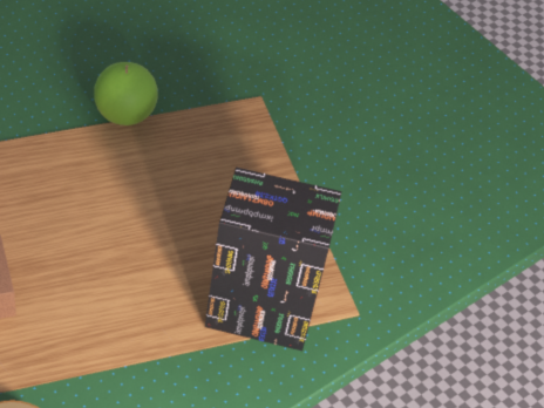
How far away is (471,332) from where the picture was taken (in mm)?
2164

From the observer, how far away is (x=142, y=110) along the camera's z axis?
1.332 metres

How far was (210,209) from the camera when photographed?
1305mm

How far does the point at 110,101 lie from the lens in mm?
1322

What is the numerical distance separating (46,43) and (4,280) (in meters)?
0.371

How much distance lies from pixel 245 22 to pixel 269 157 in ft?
0.704

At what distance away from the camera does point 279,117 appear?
140.2cm

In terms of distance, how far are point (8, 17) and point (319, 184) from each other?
425 millimetres

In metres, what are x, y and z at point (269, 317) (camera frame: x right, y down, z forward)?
(-0.003, 0.106, 1.175)

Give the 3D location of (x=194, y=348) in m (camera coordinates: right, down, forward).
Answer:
(-0.075, 0.139, 1.194)

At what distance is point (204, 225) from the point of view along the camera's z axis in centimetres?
129.0

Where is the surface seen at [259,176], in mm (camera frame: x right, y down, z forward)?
(-11, -25, 1122)

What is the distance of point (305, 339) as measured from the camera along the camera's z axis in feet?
3.905

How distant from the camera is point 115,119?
1.335 m

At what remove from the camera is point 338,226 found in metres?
1.313
